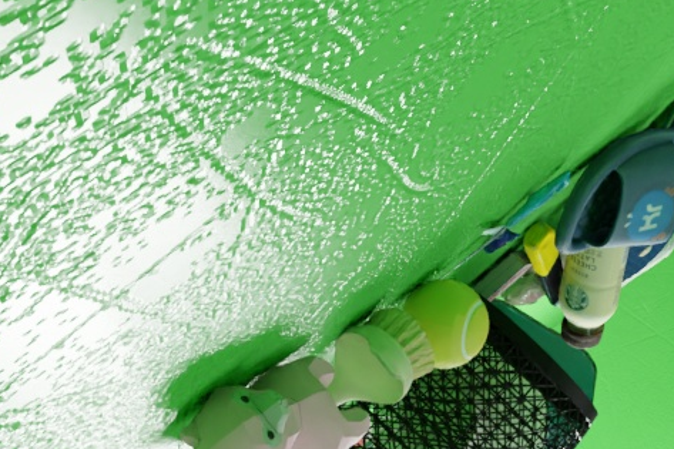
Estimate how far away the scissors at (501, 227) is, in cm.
97.6
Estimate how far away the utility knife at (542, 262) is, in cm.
120.7
